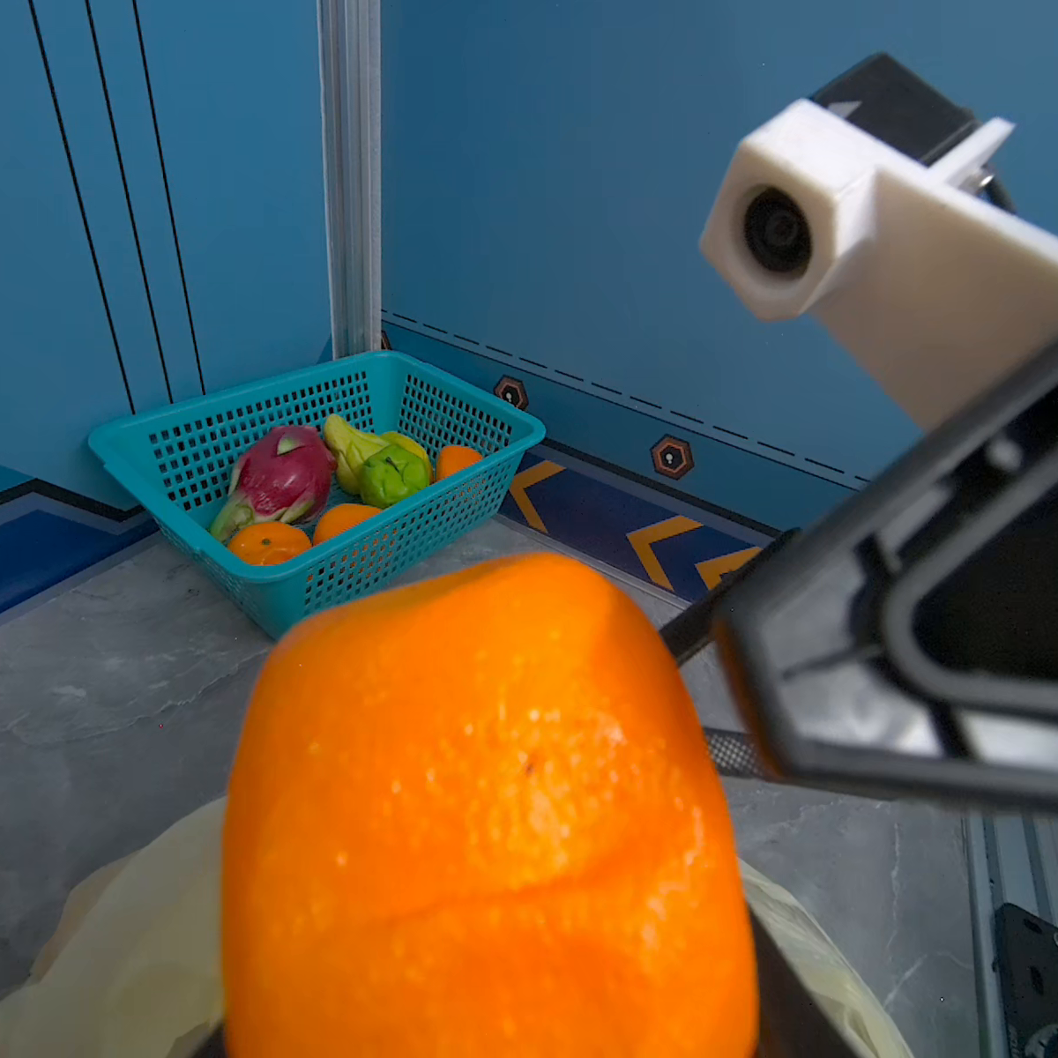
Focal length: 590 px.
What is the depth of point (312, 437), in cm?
59.8
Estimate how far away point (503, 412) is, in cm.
65.4
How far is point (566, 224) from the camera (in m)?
0.575
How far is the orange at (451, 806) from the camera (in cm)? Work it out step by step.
Actual size ≈ 5.1 cm
Edges: (227, 806), (725, 806)
Size in pixels = 725 − 227 = 498 px
Distance from the camera = focal length × actual size ÷ size in pixels = 590 × 5.1 ÷ 498 = 6.0 cm
